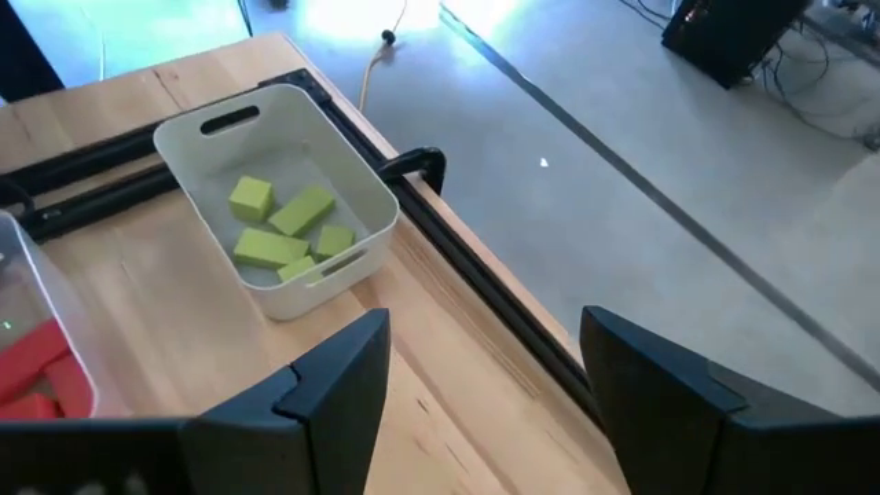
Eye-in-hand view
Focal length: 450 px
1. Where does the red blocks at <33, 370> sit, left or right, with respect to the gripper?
left
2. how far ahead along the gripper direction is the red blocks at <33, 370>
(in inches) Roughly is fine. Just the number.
7
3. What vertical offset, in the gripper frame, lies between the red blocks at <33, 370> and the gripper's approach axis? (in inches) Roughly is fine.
5 down
